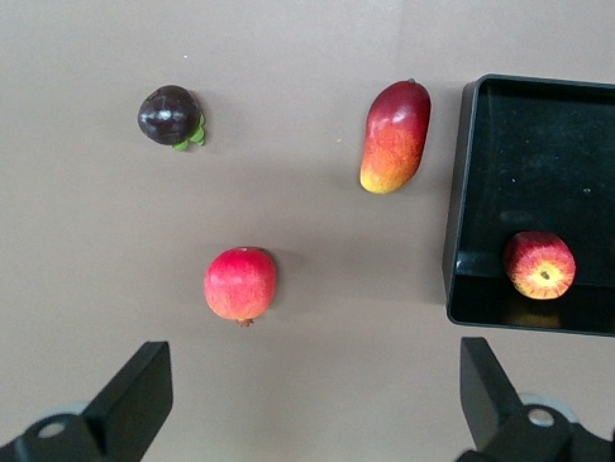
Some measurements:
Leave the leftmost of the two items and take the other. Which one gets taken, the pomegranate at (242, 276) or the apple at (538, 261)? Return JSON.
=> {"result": "the apple"}
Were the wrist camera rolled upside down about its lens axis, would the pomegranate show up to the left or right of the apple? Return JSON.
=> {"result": "right"}
